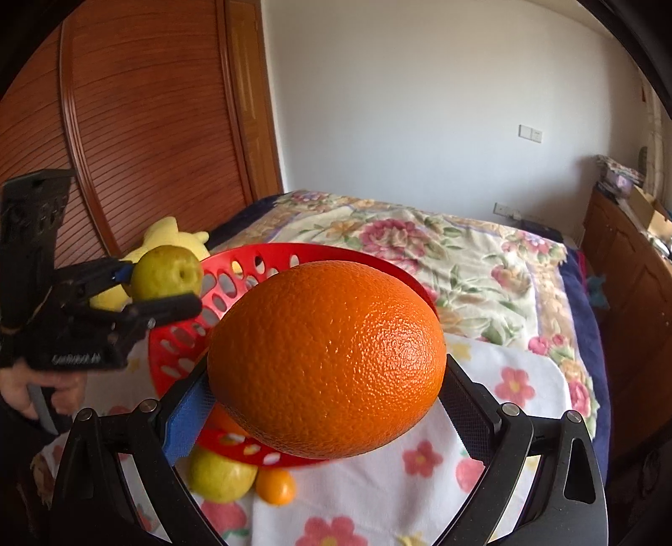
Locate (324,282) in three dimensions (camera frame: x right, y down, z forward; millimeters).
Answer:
(-1, 1, 81)

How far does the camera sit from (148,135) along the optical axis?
0.62 metres

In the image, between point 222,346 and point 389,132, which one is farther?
point 389,132

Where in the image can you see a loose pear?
(221, 475)

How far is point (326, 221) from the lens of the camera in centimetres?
107.4

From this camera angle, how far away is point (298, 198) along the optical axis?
123.2 centimetres

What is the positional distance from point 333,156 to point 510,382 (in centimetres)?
197.5

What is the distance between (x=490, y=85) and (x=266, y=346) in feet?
6.13

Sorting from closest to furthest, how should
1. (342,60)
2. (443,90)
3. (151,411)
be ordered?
(151,411) < (443,90) < (342,60)

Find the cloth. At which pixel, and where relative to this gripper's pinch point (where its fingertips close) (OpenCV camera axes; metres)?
[504, 378], offset (0.193, 0.074, 0.094)

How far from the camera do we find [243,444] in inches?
5.38

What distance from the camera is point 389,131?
1568 millimetres

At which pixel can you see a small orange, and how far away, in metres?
[275, 485], 0.150 metres

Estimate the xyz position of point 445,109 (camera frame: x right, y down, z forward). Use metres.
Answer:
(0.755, -1.095, 1.293)

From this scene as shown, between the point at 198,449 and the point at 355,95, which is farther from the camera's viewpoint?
the point at 355,95

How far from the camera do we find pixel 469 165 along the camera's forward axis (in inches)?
57.30

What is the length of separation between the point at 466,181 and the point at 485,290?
119.6 centimetres

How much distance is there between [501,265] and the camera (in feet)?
2.58

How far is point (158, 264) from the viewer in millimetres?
146

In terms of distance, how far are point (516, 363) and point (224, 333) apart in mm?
307
